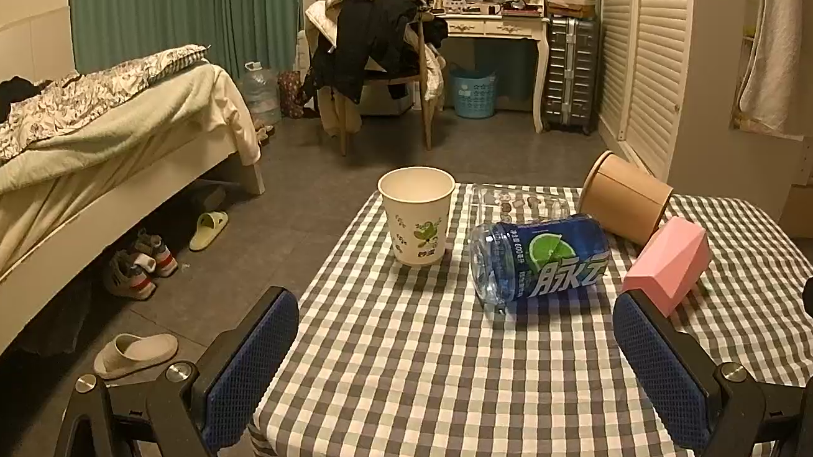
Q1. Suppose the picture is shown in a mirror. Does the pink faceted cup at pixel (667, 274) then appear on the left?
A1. yes

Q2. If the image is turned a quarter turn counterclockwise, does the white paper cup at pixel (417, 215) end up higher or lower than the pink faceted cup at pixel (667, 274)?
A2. lower

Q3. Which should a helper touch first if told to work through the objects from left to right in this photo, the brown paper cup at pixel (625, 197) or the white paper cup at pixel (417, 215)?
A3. the white paper cup

